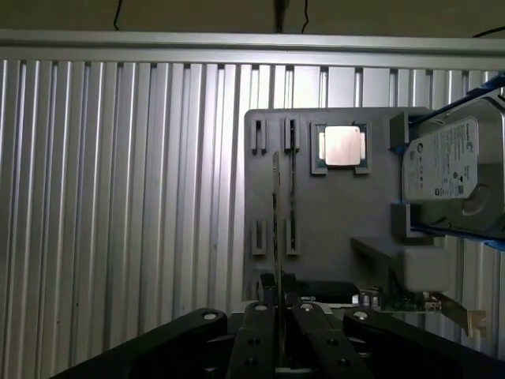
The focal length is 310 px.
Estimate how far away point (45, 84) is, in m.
0.37
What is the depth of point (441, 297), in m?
0.26
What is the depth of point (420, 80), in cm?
35.0
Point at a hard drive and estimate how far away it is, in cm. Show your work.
Pixel: (453, 157)
Edges: (453, 110), (453, 230)
Apparent size = 230 - 110 = 120 px
Physical size ≈ 9.7 cm
Depth = focal length · physical size / apparent size = 310 · 9.7 / 120 = 25.1 cm
